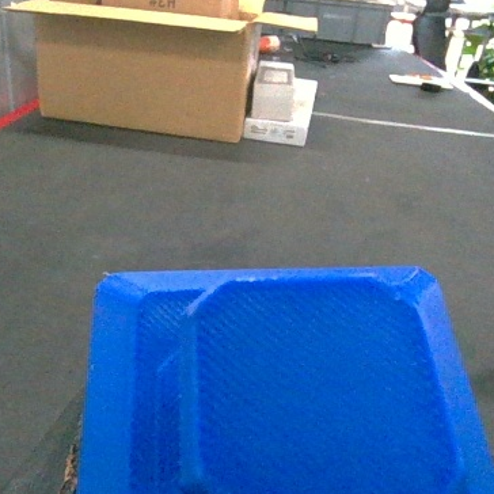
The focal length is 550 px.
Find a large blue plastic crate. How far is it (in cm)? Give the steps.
Position in the image: (281, 421)
Edge pixels: (84, 422), (479, 422)
Size in pixels = 479 - 84 = 395 px
True size: about 4.8 cm
Distance from the camera = focal length * true size / size in pixels = 550 * 4.8 / 395 = 6.7 cm
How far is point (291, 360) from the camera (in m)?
0.065
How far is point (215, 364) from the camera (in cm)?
6.3
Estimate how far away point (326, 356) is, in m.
0.065
